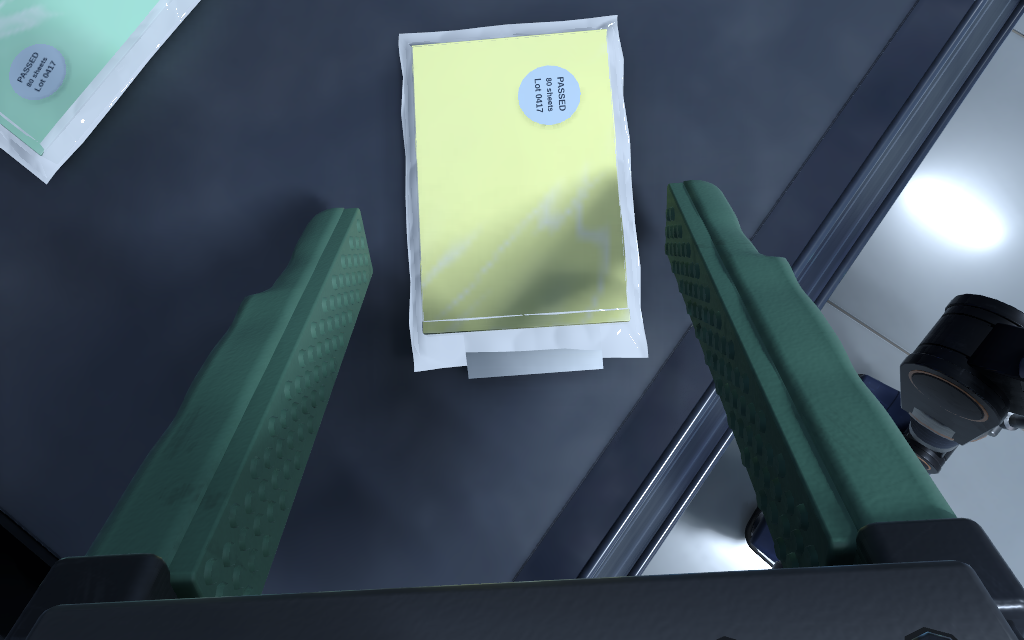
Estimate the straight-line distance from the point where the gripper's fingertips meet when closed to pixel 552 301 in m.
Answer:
0.022

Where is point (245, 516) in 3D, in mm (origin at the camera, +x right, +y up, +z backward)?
(-34, -25, -94)

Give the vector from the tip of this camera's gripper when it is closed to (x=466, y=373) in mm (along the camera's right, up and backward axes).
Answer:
(-12, -34, -19)

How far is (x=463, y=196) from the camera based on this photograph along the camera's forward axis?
0.184 metres

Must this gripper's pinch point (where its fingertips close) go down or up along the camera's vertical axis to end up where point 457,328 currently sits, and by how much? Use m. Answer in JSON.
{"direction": "down", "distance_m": 0.023}

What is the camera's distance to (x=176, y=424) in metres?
0.103

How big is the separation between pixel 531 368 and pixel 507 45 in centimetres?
8.4

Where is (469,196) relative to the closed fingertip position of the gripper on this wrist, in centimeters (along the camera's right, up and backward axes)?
(-1.1, 1.0, -1.7)

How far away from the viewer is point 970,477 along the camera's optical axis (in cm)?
121.6

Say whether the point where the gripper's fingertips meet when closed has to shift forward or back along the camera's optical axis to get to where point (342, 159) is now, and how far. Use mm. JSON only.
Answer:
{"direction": "forward", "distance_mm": 29}

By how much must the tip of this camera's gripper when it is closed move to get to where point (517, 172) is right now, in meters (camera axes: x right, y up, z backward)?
(0.001, 0.016, -0.017)

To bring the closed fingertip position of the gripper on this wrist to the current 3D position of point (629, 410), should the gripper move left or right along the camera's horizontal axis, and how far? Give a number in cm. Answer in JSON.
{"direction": "right", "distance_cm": 2.9}

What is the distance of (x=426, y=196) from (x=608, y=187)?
4.6 centimetres

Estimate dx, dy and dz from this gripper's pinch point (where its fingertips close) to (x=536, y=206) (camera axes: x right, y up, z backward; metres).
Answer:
(0.005, 0.008, -0.016)

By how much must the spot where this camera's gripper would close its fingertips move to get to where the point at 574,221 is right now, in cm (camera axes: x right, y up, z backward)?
(1.5, 0.4, -1.5)

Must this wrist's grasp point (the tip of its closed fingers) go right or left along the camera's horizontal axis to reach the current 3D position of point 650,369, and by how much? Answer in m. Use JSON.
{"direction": "right", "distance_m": 0.034}

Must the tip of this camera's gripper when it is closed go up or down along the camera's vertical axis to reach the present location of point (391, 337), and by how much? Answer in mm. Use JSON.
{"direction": "down", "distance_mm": 25}

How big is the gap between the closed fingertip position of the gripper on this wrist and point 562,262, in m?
0.019

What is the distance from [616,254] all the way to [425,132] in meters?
0.058

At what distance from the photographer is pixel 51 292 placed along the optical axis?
196 millimetres
